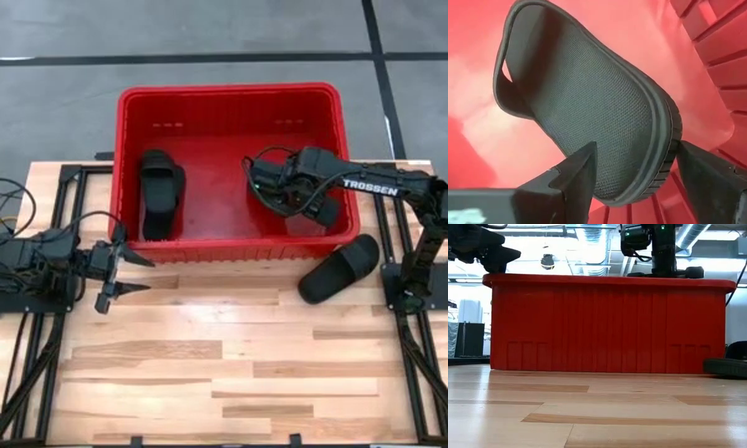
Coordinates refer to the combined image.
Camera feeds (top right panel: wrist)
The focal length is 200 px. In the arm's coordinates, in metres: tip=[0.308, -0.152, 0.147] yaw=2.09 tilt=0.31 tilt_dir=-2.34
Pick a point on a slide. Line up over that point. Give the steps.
Slide: pixel (587, 118)
Going straight down, the gripper lands at: (638, 141)
Gap right in the image ≈ -0.041 m
Gap up in the image ≈ 0.011 m
Image right, in the arm's axes = (cos(yaw), sin(yaw)) = (cos(2.09), sin(2.09)) = (-0.496, 0.868)
Image up, in the arm's axes = (-sin(yaw), cos(yaw)) = (-0.868, -0.496)
Move = gap right × image right + gap up × image up = -0.041 × (-0.496, 0.868) + 0.011 × (-0.868, -0.496) = (0.011, -0.041) m
New position = tip + move = (0.308, -0.152) + (0.011, -0.041) = (0.319, -0.193) m
Distance to move = √(0.011² + (-0.041)²) = 0.042 m
Lined up before moving (within 0.02 m)? 0.042 ≥ 0.02, so no
